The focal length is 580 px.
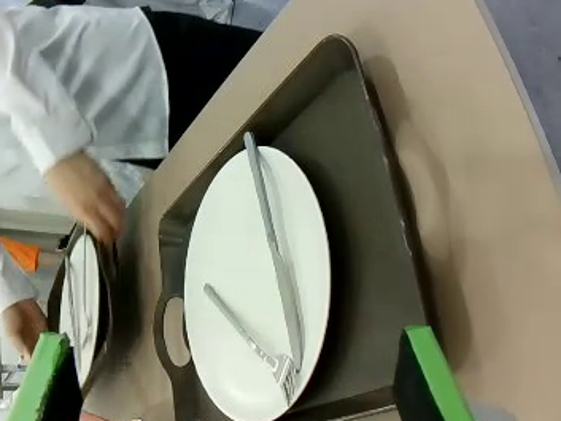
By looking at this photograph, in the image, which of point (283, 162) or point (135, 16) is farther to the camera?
point (135, 16)

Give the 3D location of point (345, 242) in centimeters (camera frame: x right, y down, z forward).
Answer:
(5.1, 2.5, 45.0)

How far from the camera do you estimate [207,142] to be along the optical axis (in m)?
0.689

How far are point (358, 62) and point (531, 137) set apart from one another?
15.3cm

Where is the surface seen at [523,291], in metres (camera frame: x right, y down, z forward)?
(0.143, 0.048, 0.317)

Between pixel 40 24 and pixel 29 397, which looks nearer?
pixel 29 397

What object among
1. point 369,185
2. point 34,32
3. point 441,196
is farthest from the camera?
point 34,32

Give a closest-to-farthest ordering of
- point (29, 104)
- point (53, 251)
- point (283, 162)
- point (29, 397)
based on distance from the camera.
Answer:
point (29, 397)
point (283, 162)
point (29, 104)
point (53, 251)

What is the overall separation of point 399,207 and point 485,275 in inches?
2.89

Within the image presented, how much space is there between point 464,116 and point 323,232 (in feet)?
0.474

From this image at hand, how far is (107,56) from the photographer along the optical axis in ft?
2.785

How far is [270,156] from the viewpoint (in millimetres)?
521

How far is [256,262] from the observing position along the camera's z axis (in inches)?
21.30

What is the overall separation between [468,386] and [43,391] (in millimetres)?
274

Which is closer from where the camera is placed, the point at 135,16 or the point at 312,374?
the point at 312,374

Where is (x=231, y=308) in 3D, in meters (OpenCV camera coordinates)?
(-0.049, 0.099, 0.574)

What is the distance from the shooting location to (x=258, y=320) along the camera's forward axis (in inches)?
20.79

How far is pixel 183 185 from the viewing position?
73.6 cm

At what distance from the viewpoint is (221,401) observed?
0.550m

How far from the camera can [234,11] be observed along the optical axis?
248.7 cm

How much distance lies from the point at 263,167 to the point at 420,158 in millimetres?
179

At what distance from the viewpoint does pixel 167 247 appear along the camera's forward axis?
700mm

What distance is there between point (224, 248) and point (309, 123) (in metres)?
0.166
